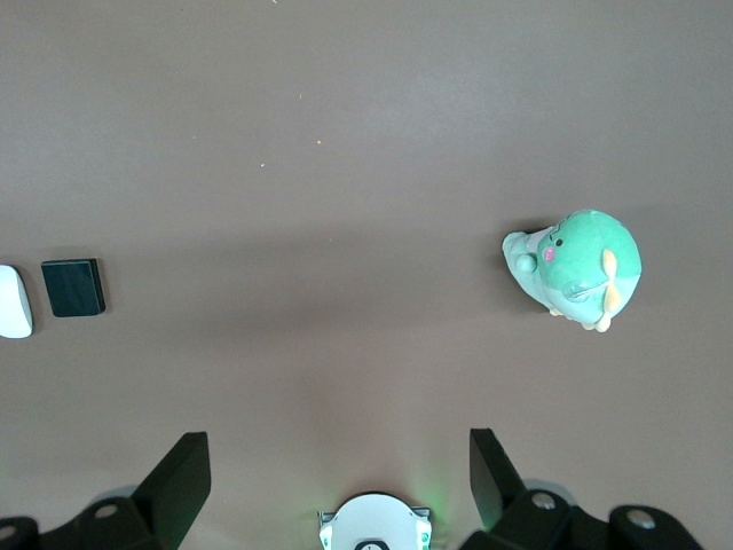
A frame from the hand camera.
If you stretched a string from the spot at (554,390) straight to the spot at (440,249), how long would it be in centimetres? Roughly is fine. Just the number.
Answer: 29
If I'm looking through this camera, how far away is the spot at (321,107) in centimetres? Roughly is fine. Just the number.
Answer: 58
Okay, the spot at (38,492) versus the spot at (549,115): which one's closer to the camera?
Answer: spot at (549,115)
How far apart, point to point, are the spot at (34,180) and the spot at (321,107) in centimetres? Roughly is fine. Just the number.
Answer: 41
